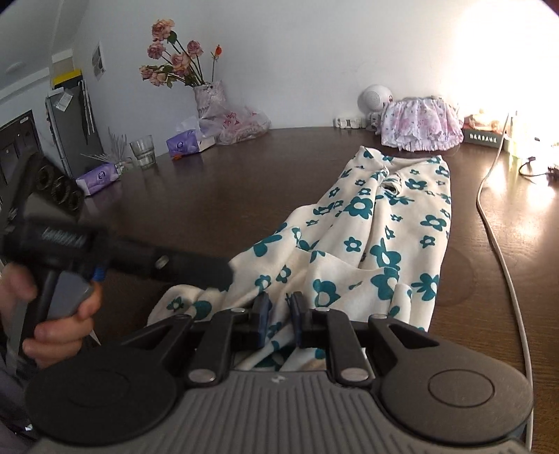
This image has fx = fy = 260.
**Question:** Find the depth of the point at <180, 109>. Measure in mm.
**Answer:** 1116

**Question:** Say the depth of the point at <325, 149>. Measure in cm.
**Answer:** 55.0

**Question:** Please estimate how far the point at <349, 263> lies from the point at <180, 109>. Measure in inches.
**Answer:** 50.4

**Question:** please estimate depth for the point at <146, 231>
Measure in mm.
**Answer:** 370

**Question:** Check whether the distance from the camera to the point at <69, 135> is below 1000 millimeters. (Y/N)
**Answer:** N

